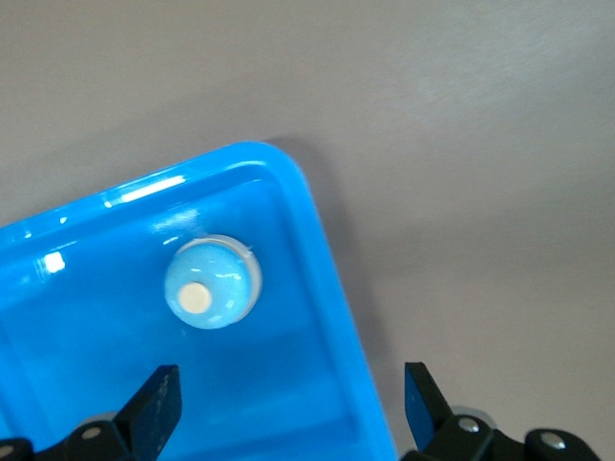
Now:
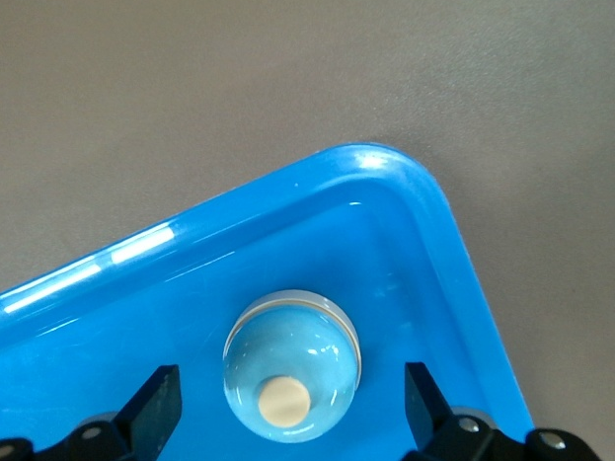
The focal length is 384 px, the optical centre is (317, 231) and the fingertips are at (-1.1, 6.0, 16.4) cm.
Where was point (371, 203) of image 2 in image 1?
[265, 181]
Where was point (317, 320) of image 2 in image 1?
[228, 256]
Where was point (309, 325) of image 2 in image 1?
[222, 258]
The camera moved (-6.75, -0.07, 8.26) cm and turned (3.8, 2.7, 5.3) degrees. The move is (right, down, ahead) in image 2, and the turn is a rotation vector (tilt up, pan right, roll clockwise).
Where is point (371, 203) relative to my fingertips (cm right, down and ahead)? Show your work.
Match in image 1: (265, 181)
Lens distortion: small
Without the rotation = (265, 181) rotated by (-3.8, -2.7, -5.3) degrees = (244, 212)
Disparity in x = 244 − 371 = -127 px
Pixels from centre = 244 − 317 = -73 px
Depth = (focal length × move right − pixels from centre × move ahead) ÷ disparity = (384 × (-6.75) − (-73) × 8.26) ÷ (-127) = (-2592 − (-602.98)) ÷ (-127) = -1989.02 ÷ (-127) = 15.7 cm
Right of the camera = (x − centre x) × depth ÷ focal length = (371 − 317) × 15.7 ÷ 384 = 2.2 cm
Down from the camera = (y − centre y) × depth ÷ focal length = (203 − 231) × 15.7 ÷ 384 = -1.1 cm
Offset = (right, down, depth) − fingertips = (2.2, -1.1, 15.7) − (-1.1, 6.0, 16.4) = (3.3, -7.1, -0.7) cm
Between the fingers? no
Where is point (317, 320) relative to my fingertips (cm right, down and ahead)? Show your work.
Match in image 1: (228, 256)
Lens distortion: small
Without the rotation = (228, 256) rotated by (-3.8, -2.7, -5.3) degrees = (212, 291)
Disparity in x = 212 − 317 = -105 px
Pixels from centre = 212 − 317 = -105 px
Depth = (focal length × move right − pixels from centre × move ahead) ÷ disparity = (384 × (-6.75) − (-105) × 8.26) ÷ (-105) = (-2592 − (-867.3)) ÷ (-105) = -1724.7 ÷ (-105) = 16.4 cm
Right of the camera = (x − centre x) × depth ÷ focal length = (317 − 317) × 16.4 ÷ 384 = 0.0 cm
Down from the camera = (y − centre y) × depth ÷ focal length = (320 − 231) × 16.4 ÷ 384 = 3.8 cm
Offset = (right, down, depth) − fingertips = (0.0, 3.8, 16.4) − (-1.1, 6.0, 16.4) = (1.1, -2.2, 0.0) cm
Between the fingers? no
